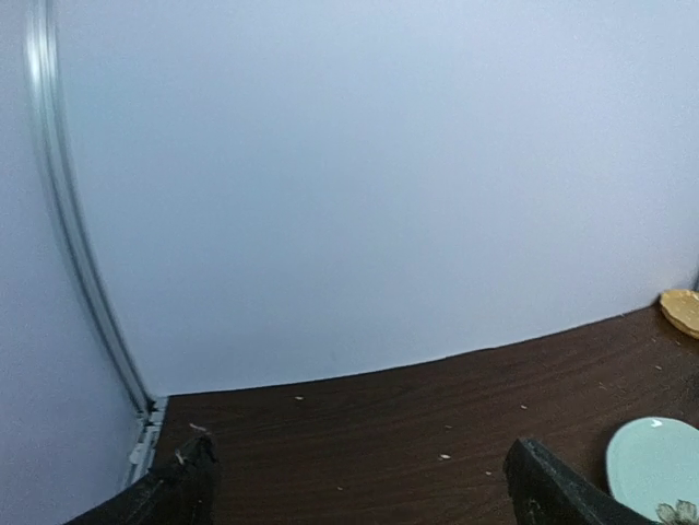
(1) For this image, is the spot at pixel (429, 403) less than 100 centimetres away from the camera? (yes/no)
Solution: Yes.
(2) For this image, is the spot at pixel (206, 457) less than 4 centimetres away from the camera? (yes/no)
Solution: No.
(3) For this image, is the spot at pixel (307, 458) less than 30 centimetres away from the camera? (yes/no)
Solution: No.
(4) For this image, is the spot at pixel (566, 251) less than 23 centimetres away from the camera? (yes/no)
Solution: No.
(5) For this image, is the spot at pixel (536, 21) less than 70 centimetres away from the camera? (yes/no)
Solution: Yes.
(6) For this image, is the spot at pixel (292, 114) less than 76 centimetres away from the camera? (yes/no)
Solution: Yes.
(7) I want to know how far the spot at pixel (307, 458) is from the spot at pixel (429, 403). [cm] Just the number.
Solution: 17.7
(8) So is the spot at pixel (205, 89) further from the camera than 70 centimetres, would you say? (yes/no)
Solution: No.
